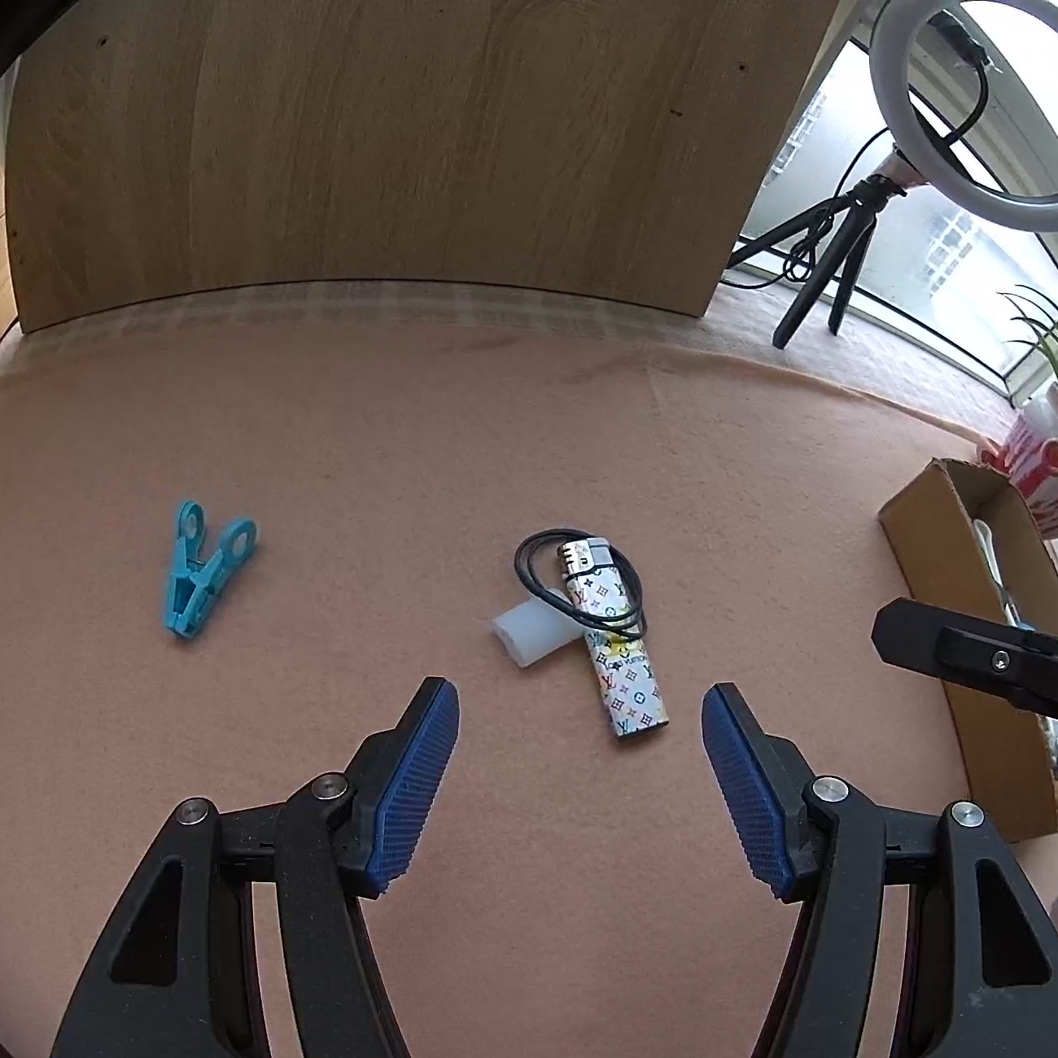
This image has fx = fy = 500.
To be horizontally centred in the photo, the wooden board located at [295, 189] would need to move right.
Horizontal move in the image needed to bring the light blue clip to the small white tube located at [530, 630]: right.
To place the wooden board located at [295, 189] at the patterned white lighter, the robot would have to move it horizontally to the right in the image.
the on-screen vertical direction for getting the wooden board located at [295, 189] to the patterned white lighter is down
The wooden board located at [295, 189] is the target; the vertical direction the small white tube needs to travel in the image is up.
